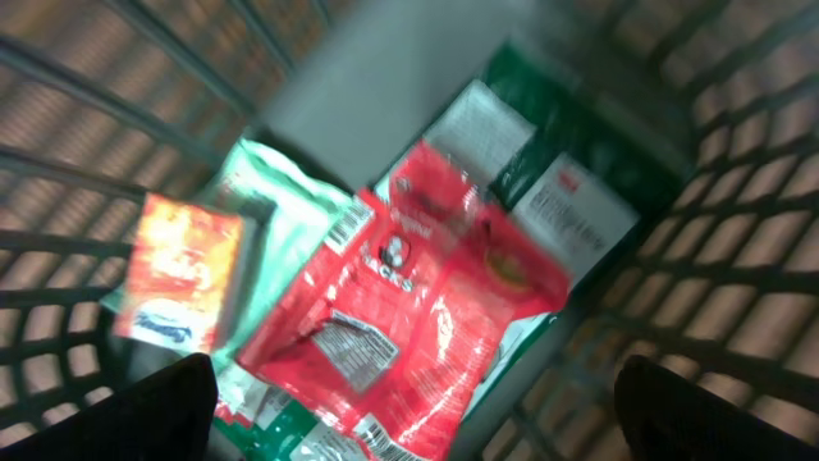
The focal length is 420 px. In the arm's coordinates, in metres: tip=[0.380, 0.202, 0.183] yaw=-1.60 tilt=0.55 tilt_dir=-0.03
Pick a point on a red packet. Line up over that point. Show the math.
Red packet: pixel (410, 295)
Going straight down, the gripper lands at: (409, 316)
Gap right in the image ≈ 0.001 m
Gap up in the image ≈ 0.012 m
Image right, in the arm's axes = (cos(yaw), sin(yaw)) = (cos(-1.60), sin(-1.60)) = (-0.029, -1.000)
Image up, in the arm's axes = (-sin(yaw), cos(yaw)) = (1.000, -0.029)
Move = gap right × image right + gap up × image up = 0.001 × (-0.029, -1.000) + 0.012 × (1.000, -0.029) = (0.012, -0.001) m
Goal = tip + move = (0.380, 0.202) + (0.012, -0.001) = (0.392, 0.201) m
Distance to move = √(0.012² + (-0.001)²) = 0.012 m
Lined up before moving (within 0.02 m)? 0.012 < 0.02, so yes
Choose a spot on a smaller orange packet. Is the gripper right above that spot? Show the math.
Smaller orange packet: pixel (179, 268)
Going straight down, the gripper lands at: (409, 316)
Gap right in the image ≈ -0.117 m
Gap up in the image ≈ 0.025 m
Image right, in the arm's axes = (cos(yaw), sin(yaw)) = (cos(-1.60), sin(-1.60)) = (-0.029, -1.000)
Image up, in the arm's axes = (-sin(yaw), cos(yaw)) = (1.000, -0.029)
Move = gap right × image right + gap up × image up = -0.117 × (-0.029, -1.000) + 0.025 × (1.000, -0.029) = (0.028, 0.116) m
Goal = tip + move = (0.380, 0.202) + (0.028, 0.116) = (0.408, 0.318) m
Distance to move = √(0.028² + 0.116²) = 0.119 m
Lined up (within 0.02 m)? 0.119 ≥ 0.02, so no
